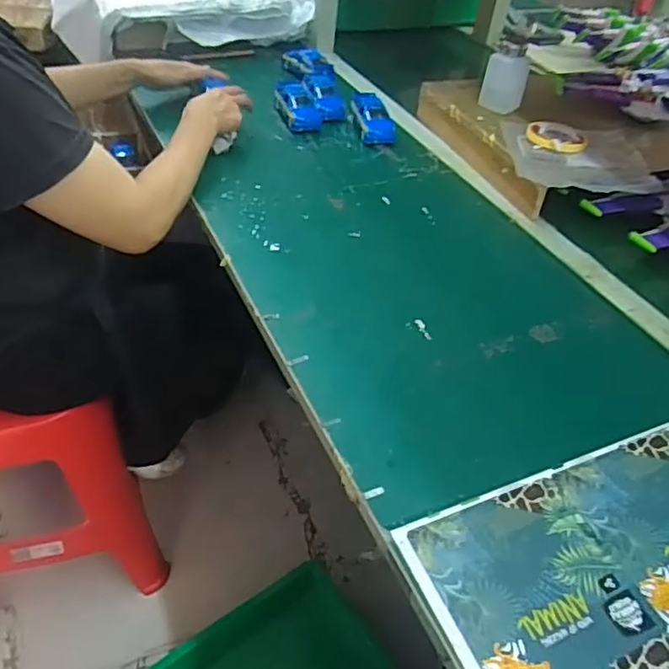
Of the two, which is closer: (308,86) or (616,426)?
(616,426)

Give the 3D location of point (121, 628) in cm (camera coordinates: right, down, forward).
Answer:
(-40.0, 55.3, 114.3)

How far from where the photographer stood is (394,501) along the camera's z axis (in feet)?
1.68

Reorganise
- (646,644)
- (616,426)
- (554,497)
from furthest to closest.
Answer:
(616,426) > (554,497) > (646,644)

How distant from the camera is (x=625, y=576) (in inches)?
18.63

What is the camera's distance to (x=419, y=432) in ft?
1.89

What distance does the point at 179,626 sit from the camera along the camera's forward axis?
1.17m

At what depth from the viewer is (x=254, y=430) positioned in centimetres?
148.5

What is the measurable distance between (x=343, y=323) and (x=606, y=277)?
36.1 cm

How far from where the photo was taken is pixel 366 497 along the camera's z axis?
1.686 ft

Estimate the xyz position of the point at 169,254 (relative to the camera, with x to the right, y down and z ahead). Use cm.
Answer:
(-24.6, -11.9, 90.9)

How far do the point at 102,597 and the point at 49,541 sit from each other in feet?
0.77

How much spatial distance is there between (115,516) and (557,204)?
2.954ft

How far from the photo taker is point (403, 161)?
37.99 inches

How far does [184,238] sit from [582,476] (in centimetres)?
64.3

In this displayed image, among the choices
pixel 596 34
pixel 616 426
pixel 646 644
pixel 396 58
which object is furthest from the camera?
pixel 396 58

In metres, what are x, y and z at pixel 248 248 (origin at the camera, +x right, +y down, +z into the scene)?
(-0.107, -0.106, 0.754)

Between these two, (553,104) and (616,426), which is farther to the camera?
(553,104)

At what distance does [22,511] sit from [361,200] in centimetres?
98.3

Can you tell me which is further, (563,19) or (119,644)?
(563,19)

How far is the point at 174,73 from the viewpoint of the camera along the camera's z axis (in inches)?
38.82

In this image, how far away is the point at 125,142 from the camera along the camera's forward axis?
1.19m

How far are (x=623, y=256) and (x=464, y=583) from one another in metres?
0.56
